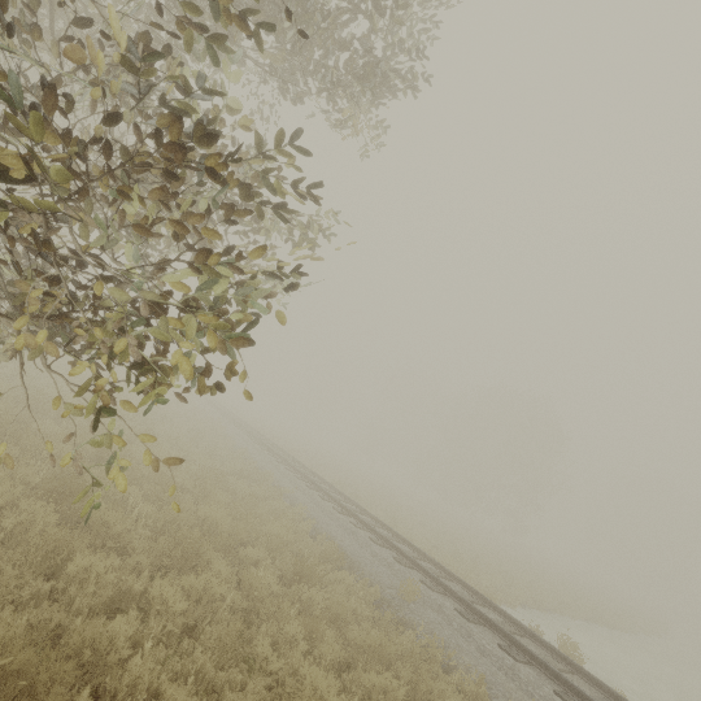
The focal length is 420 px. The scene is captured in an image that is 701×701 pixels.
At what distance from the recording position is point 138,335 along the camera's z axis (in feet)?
11.5

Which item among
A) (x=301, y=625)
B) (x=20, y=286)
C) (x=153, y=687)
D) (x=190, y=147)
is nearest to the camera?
(x=20, y=286)

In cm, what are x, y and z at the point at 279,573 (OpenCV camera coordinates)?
(-133, 422, 794)

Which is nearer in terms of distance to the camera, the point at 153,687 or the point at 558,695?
the point at 153,687

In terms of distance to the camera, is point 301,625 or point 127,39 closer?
point 127,39

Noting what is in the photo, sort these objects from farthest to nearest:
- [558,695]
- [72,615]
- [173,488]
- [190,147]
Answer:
[558,695] → [72,615] → [173,488] → [190,147]

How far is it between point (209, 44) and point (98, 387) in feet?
9.03

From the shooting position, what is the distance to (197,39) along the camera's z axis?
3795 mm

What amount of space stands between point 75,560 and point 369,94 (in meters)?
8.70

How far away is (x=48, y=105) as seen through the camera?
8.19ft

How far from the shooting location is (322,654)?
226 inches

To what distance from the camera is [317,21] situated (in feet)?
19.7

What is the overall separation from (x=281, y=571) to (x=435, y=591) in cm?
409

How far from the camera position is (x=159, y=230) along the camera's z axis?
6797mm

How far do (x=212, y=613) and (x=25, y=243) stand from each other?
5154 millimetres

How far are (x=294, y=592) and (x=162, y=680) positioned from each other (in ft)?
10.4

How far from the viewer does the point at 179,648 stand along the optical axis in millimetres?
4956

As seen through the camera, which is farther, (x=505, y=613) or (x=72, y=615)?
(x=505, y=613)

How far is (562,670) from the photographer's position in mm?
8479
